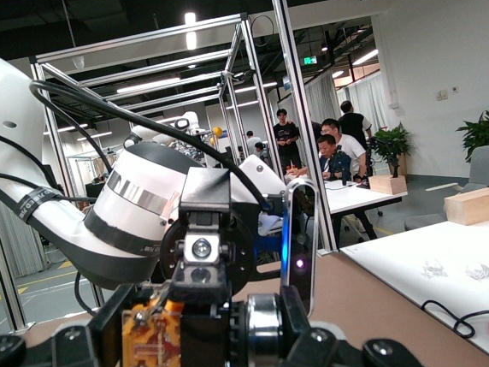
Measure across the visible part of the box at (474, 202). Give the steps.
Physical size ≈ 11.6 cm
Opposite edges: (472, 191), (478, 221)
Apparent size = √((478 − 472)² + (221 − 191)²) = 31 px
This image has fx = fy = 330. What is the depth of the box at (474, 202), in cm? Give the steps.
Depth = focal length × physical size / apparent size = 330 × 11.6 / 31 = 123.5 cm
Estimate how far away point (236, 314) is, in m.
0.139
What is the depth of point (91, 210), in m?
0.339
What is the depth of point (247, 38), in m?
1.869
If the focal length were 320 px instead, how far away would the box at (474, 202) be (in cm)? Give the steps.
Depth = focal length × physical size / apparent size = 320 × 11.6 / 31 = 119.7 cm
